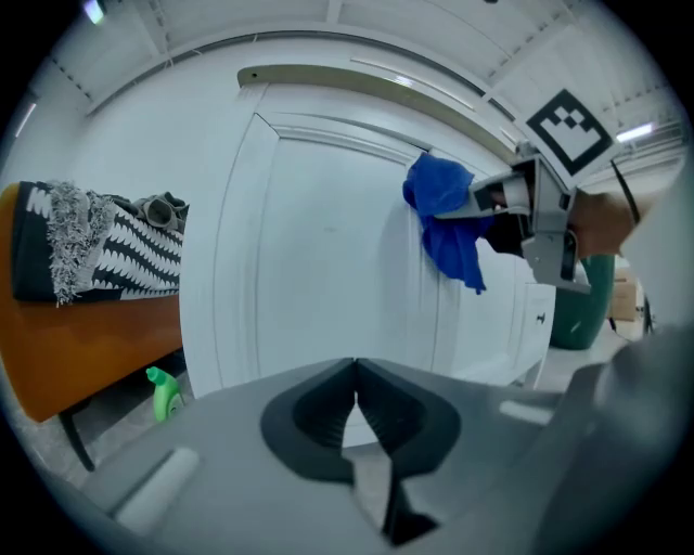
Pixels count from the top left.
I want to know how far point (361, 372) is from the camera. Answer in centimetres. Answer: Depth: 9.4 centimetres.
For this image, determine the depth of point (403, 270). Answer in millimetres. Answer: 206 millimetres.
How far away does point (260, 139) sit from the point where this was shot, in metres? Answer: It's roughly 0.161 metres from the lens.
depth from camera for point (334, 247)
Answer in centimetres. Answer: Close to 18.7 centimetres.
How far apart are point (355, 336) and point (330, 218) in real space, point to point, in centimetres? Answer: About 14.5 centimetres, straight-line.
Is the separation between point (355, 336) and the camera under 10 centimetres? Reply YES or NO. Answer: NO
